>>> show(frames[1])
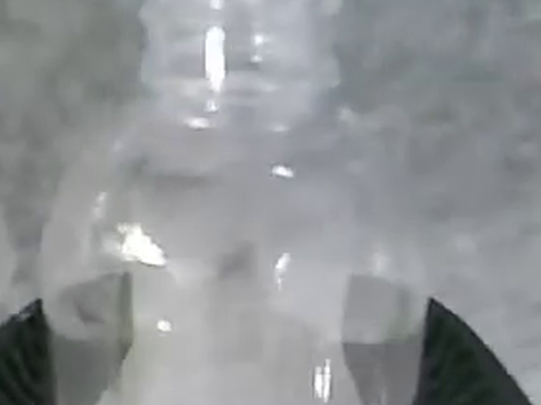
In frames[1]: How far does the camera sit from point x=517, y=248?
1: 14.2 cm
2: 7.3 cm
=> 1
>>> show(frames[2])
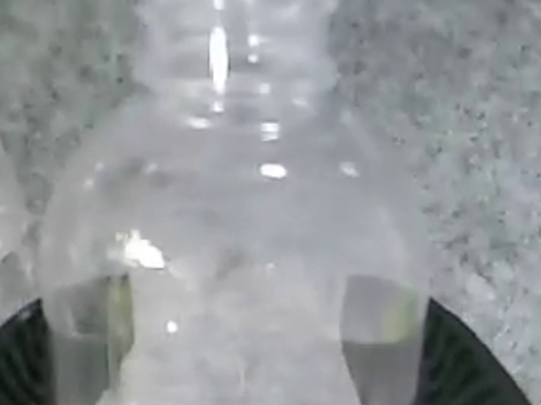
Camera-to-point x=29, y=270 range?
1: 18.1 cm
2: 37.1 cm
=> 1
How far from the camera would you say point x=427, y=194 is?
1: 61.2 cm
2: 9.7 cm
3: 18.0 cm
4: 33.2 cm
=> 3
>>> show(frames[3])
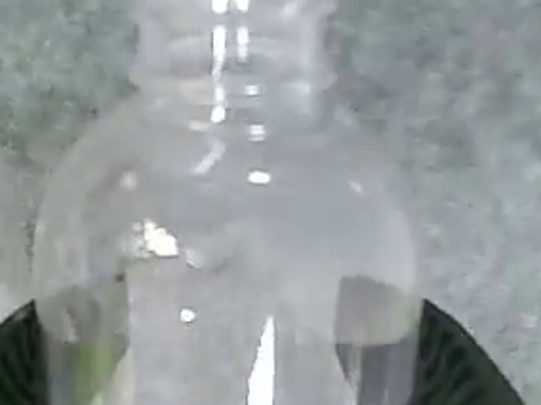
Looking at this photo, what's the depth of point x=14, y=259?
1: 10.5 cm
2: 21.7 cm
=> 2
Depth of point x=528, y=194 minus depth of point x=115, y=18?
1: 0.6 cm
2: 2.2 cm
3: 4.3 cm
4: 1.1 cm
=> 3
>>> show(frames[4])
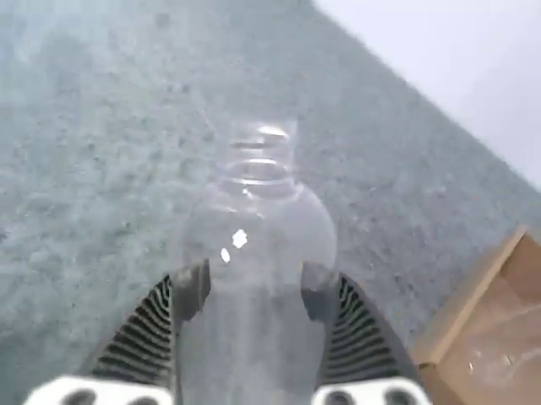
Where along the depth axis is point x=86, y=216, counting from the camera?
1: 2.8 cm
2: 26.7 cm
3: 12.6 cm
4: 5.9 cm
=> 2
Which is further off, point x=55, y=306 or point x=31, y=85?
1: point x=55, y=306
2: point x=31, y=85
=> 2
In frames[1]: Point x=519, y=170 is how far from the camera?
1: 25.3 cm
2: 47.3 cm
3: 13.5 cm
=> 3
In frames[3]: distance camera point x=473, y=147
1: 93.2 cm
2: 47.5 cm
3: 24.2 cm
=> 3
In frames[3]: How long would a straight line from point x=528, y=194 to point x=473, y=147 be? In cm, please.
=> 2.4 cm
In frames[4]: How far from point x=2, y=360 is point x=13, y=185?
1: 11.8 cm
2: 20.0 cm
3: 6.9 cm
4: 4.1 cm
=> 1
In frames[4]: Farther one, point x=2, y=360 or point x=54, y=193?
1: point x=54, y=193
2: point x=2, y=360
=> 1
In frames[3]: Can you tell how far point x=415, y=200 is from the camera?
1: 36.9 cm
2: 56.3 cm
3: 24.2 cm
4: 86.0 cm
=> 3
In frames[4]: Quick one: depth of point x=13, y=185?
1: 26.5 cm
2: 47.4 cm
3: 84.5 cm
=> 1
